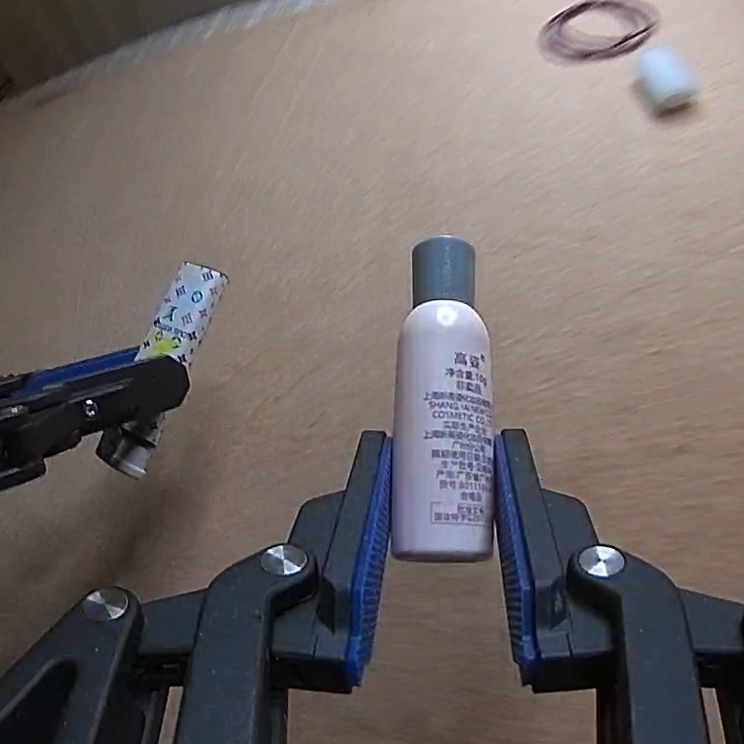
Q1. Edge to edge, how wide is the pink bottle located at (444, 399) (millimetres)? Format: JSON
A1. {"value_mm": 19}

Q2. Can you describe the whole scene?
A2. A black gripper with blue pads holds a pale pink bottle with a grey cap above a light brown wooden-looking surface. On the left, another black gripper holds a patterned white cylindrical item. A small whitish object and a dark reddish loop lie near the top right.

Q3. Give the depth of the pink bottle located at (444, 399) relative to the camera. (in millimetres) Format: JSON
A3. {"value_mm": 115}

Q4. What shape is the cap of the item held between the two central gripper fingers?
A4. The cap is cylindrical.

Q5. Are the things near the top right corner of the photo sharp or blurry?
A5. They look blurry.

